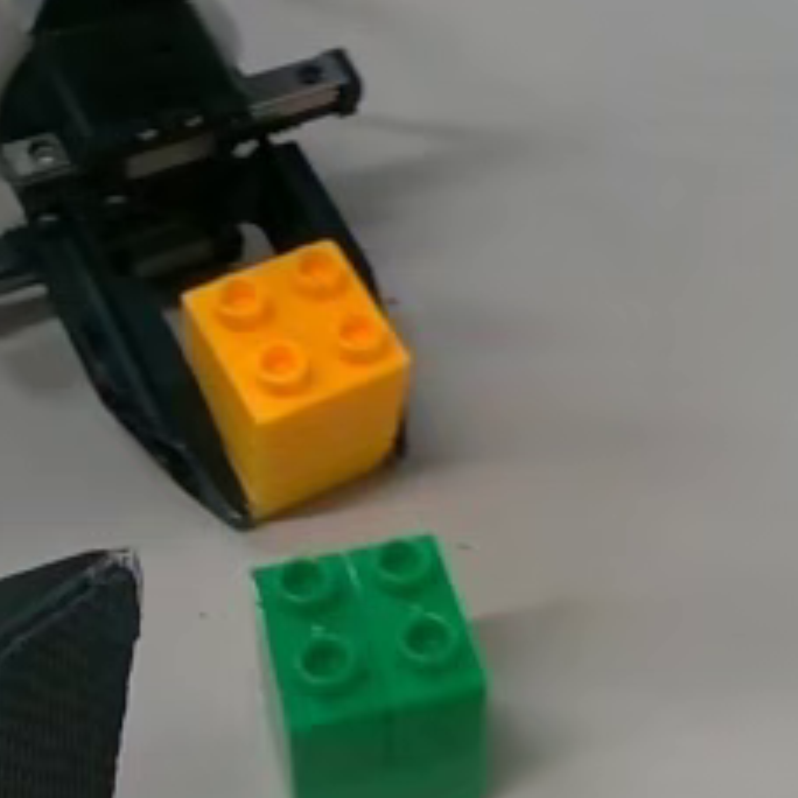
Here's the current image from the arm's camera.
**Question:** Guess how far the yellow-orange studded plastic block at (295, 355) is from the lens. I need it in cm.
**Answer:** ~25.3 cm

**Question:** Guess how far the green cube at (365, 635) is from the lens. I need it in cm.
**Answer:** ~21.8 cm

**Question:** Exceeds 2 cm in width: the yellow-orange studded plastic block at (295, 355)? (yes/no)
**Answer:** yes

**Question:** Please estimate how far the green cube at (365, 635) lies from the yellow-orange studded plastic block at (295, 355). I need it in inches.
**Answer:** ~2.4 in

